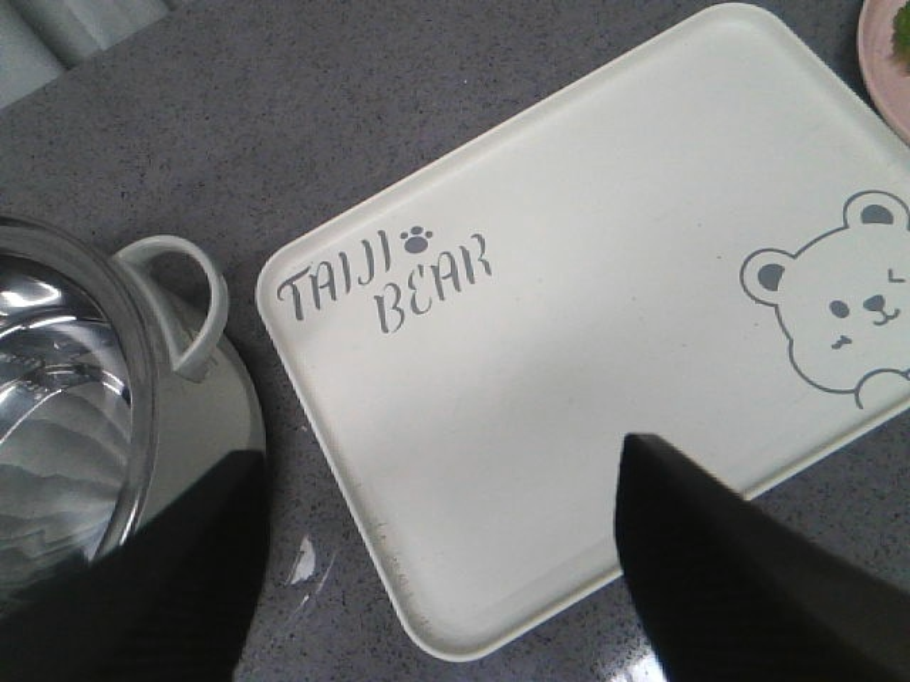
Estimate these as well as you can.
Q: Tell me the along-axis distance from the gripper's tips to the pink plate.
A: 13.1 in in the pointing direction.
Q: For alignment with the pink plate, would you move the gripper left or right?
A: Right, as far as I can tell.
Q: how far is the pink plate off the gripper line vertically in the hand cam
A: You need 2.0 in up.
